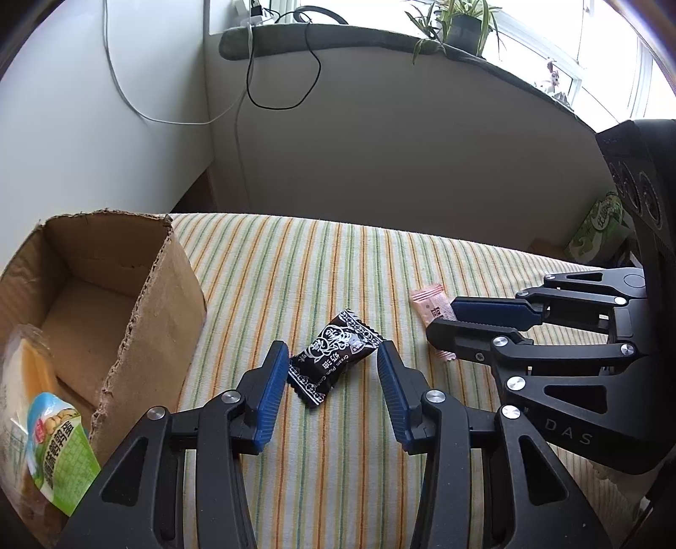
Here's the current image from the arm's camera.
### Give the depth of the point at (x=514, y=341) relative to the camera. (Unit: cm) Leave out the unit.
10

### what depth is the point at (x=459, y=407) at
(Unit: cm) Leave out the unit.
7

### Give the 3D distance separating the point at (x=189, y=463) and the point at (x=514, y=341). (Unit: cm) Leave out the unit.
16

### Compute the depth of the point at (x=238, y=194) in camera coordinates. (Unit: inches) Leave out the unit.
24

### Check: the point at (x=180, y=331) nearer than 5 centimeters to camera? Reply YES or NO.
NO

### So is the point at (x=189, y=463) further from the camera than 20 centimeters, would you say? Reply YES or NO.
NO

